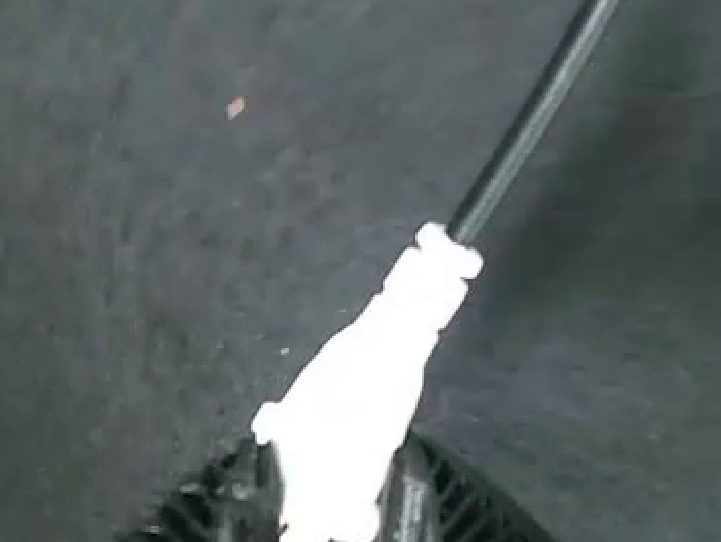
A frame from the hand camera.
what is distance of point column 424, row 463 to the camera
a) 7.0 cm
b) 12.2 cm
b
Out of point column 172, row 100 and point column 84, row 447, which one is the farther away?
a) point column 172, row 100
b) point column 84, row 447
b
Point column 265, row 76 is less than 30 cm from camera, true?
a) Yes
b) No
a
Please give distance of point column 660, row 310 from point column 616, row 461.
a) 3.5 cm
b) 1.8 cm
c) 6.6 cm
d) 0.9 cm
a
